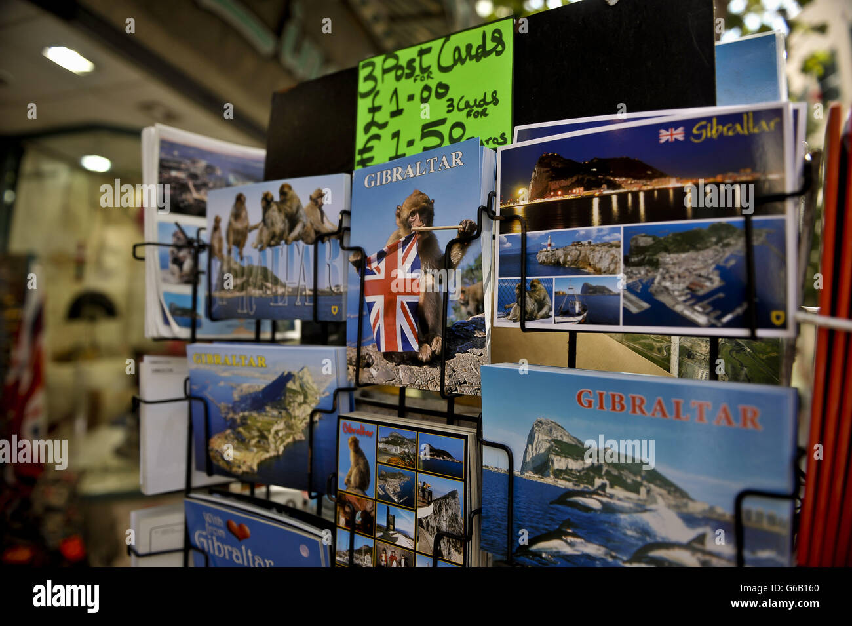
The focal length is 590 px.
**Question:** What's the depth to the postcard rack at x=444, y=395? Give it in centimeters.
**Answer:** about 32.5cm

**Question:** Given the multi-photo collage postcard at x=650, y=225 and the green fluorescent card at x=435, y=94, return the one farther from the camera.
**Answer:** the green fluorescent card

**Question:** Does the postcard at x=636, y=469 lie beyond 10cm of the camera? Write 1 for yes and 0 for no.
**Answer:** 1

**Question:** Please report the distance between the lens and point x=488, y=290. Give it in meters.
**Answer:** about 0.319m

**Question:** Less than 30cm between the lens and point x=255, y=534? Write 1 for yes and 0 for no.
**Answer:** 0

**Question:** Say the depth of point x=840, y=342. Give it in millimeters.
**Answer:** about 245mm

